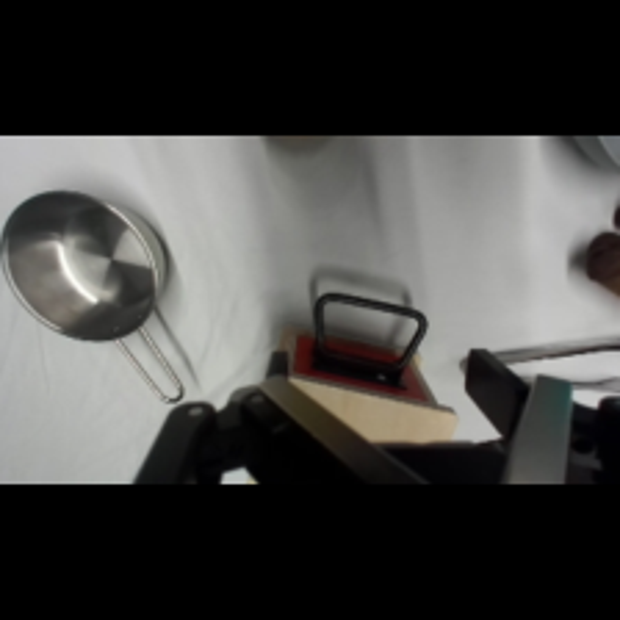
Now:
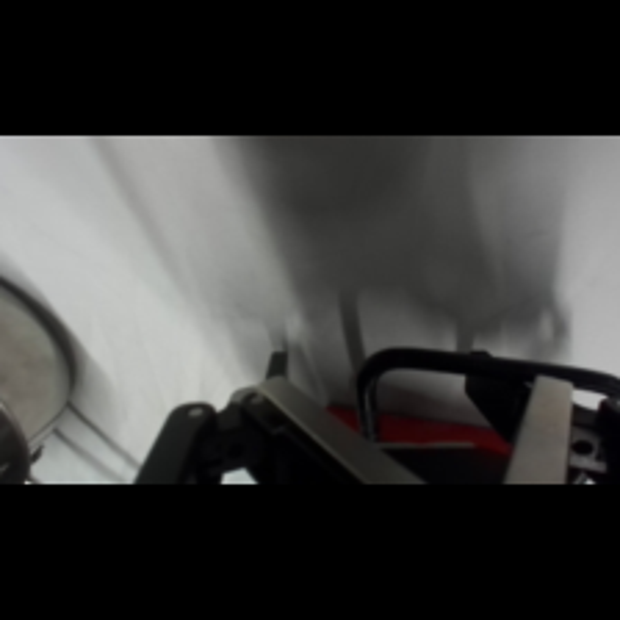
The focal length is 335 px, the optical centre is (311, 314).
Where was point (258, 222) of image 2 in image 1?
[280, 202]
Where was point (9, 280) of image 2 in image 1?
[148, 222]
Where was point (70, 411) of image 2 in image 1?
[152, 308]
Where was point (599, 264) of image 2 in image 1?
[425, 233]
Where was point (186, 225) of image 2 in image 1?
[247, 201]
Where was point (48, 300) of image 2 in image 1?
[165, 234]
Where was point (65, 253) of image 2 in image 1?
[183, 209]
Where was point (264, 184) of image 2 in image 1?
[285, 185]
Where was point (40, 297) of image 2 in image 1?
[161, 232]
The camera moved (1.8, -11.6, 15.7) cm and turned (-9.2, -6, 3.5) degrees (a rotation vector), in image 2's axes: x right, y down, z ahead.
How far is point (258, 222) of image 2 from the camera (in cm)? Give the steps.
Same point in image 1: (280, 202)
Lens distortion: small
Without the rotation = (280, 202) rotated by (9.2, 6, -3.5) degrees = (305, 140)
Disparity in y = 140 - 222 = -82 px
Pixels from centre = 140 - 314 = -174 px
Depth = (focal length * move down - pixels from centre * move ahead) / disparity = (335 * (-11.6) - (-174) * 15.7) / (-82) = (-3886 - (-2731.8)) / (-82) = -1154.2 / (-82) = 14.1 cm
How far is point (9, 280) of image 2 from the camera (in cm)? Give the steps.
Same point in image 1: (148, 222)
Lens distortion: small
Without the rotation = (148, 222) rotated by (9.2, 6, -3.5) degrees = (175, 176)
Disparity in x = 175 - 9 = 166 px
Pixels from centre = 175 - 311 = -136 px
Depth = (focal length * move right - pixels from centre * move ahead) / disparity = (335 * 1.8 - (-136) * 15.7) / 166 = (603 - (-2135.2)) / 166 = 2738.2 / 166 = 16.5 cm
